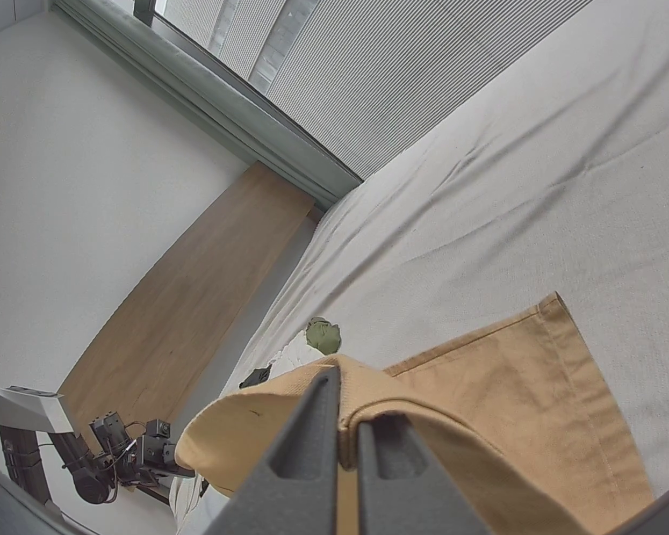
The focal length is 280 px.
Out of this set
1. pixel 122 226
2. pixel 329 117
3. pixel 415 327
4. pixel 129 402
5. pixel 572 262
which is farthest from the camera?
pixel 329 117

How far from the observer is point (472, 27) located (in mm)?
674

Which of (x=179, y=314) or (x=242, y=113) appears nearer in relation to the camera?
(x=179, y=314)

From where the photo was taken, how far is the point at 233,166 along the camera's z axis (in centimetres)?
139.3

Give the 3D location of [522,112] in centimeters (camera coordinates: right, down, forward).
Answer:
(37.8, -29.9, 43.3)

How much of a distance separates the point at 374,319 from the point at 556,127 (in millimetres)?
436

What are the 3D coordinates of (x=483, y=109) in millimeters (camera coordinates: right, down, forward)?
(396, -407, 604)

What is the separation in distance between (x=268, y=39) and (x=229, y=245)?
3.123ft

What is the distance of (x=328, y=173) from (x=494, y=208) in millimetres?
1041

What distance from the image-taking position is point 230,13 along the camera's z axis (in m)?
0.93

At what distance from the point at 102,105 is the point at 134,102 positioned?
6.92 inches

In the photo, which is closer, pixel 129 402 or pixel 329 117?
pixel 129 402

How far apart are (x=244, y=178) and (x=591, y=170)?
1.36 meters

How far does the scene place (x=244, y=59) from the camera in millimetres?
1105

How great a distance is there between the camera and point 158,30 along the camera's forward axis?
1.01m

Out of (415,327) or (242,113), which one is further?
(242,113)

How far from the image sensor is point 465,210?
428 mm

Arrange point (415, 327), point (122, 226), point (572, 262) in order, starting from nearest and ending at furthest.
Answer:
point (572, 262), point (415, 327), point (122, 226)

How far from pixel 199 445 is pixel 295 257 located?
1.25 metres

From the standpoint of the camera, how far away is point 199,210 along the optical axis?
1222 millimetres

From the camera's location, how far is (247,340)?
43.30 inches

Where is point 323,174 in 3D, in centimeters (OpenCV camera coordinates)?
(-5.7, -45.2, 131.1)

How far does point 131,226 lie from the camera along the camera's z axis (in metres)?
1.03
